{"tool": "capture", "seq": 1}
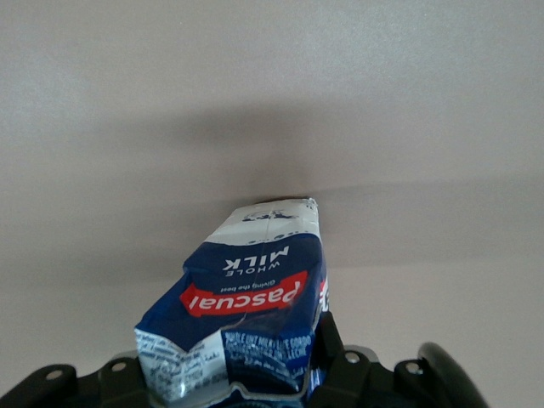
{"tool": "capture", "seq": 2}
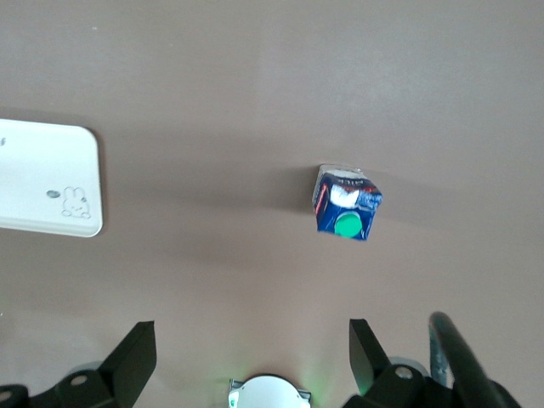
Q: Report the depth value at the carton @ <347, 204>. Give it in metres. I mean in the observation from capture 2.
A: 0.401m
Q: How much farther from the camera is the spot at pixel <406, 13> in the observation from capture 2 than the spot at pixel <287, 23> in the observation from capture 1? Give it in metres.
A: 0.257m
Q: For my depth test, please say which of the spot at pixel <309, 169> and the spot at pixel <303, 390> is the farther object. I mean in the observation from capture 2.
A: The spot at pixel <303, 390>
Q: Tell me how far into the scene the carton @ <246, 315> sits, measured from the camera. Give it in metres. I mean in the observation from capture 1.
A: 0.111m
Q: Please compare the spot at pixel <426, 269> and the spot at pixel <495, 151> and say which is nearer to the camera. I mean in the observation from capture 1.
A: The spot at pixel <495, 151>
